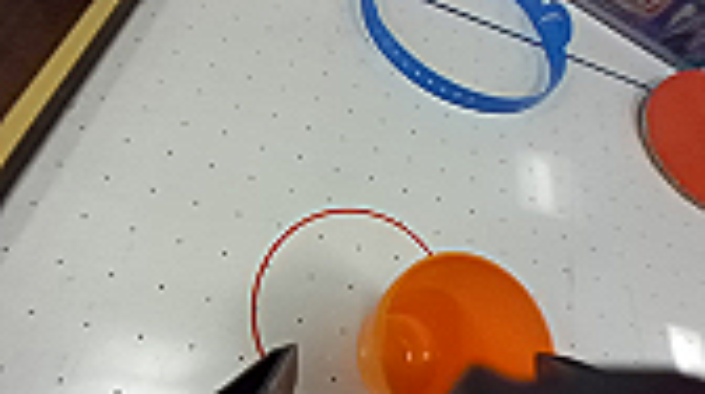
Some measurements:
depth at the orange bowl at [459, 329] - 20.8 cm
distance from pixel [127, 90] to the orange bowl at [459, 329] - 25.3 cm
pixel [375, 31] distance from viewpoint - 31.7 cm
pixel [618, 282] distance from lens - 28.9 cm
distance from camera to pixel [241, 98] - 26.8 cm
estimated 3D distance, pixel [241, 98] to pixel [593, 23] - 40.2 cm
